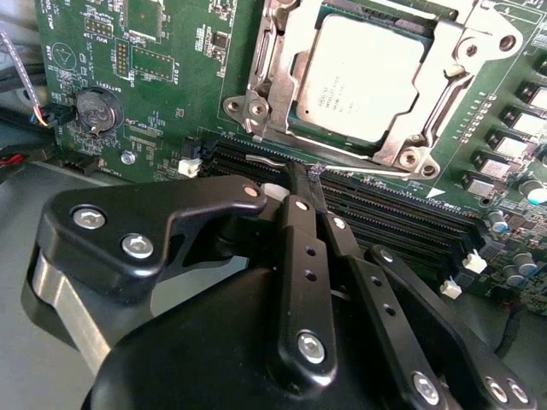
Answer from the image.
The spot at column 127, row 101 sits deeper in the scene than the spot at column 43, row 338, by 45 mm.
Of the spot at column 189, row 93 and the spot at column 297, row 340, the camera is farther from the spot at column 189, row 93.
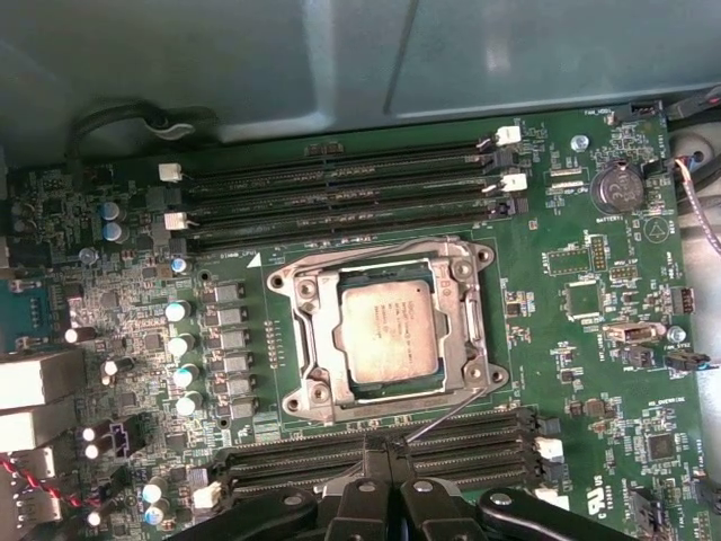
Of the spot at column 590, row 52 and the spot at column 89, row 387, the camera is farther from the spot at column 89, row 387.
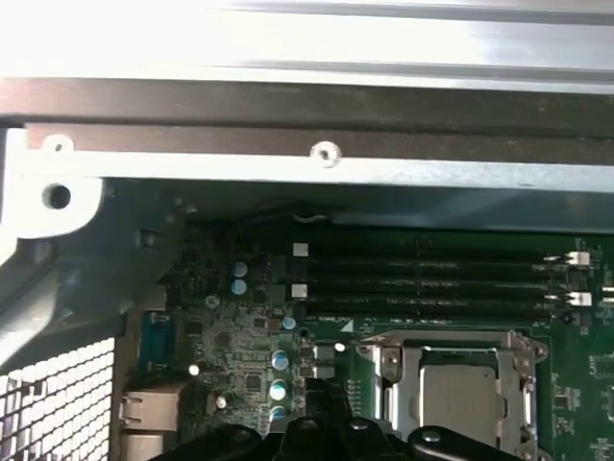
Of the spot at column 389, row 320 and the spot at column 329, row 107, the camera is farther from the spot at column 389, row 320.
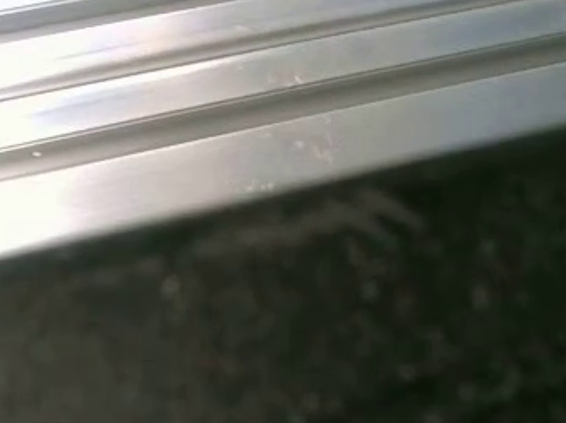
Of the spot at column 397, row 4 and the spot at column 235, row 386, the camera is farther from the spot at column 397, row 4.
